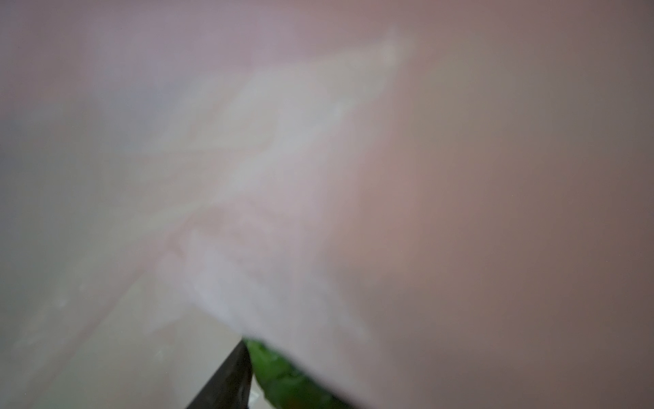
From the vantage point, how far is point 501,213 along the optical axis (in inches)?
3.84

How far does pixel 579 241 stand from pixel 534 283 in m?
0.021

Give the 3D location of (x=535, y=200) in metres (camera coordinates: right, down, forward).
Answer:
(0.088, -0.006, 0.094)

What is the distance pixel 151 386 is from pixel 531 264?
0.220 meters

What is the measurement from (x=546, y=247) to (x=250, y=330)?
14.6cm

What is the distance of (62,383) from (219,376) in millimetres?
246

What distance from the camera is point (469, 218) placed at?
102 millimetres

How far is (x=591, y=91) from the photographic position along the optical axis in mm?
97

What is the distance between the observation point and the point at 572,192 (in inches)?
3.53

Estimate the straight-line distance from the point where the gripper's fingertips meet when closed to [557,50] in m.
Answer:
0.167

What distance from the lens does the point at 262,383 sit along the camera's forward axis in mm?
82

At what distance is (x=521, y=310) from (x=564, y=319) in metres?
0.012

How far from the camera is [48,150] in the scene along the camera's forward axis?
257 mm

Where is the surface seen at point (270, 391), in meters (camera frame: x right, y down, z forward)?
(-0.017, 0.057, 0.080)

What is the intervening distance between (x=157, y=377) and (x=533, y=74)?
0.266 meters

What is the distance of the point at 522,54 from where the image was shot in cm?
11.4

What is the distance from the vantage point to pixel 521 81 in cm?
11.0

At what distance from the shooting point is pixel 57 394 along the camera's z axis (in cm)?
19.4

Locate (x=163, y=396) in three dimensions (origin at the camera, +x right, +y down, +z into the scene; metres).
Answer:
(-0.098, 0.105, 0.143)
